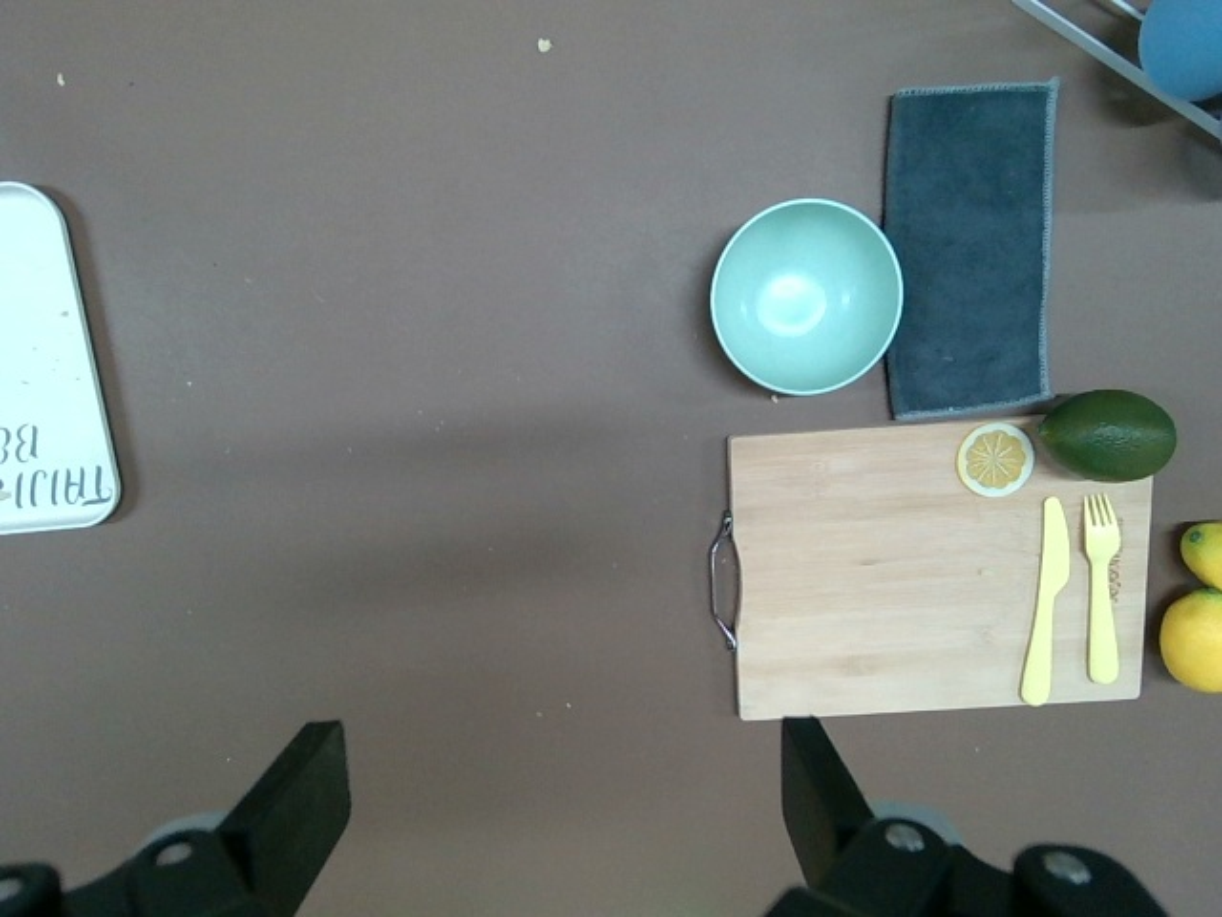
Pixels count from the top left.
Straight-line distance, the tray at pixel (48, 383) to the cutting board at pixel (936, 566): 71.5 centimetres.
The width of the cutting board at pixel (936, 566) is 32.8 centimetres.
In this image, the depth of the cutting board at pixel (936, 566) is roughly 58.7 centimetres.
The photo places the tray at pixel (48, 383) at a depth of 57.2 centimetres.
